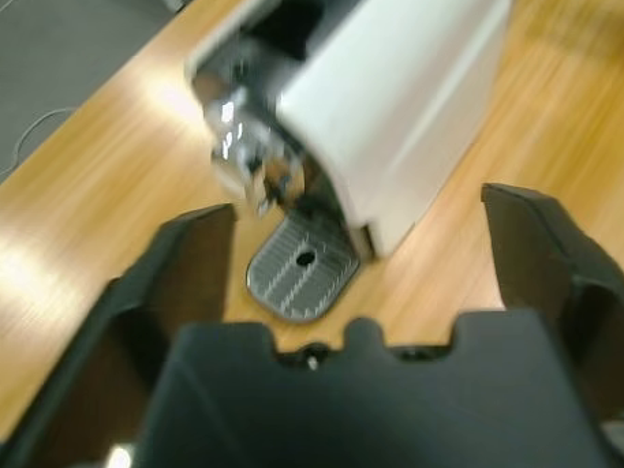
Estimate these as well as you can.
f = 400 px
Prompt: Find the depth of the spot at 7,310. Answer in a sentence.
Response: It's about 0.430 m away.

Prompt: What is the depth value of the spot at 565,382? Answer in a sentence.
Response: It's about 0.046 m away.

Prompt: Checking: how far is the spot at 48,250 from my camera right now? Tell me briefly.
Response: Depth: 0.448 m.

Prompt: Could you work out the distance between the spot at 7,310 and the spot at 29,240? Answer in a sentence.
Response: It comes to 0.074 m.

Prompt: Order the spot at 271,42 and the spot at 29,240 by distance to the camera: which is closest? Tell me briefly.
Response: The spot at 271,42.

Prompt: From the camera's point of view, which is nearer: the spot at 68,48 or the spot at 288,272? Answer in a sentence.
Response: The spot at 288,272 is closest.

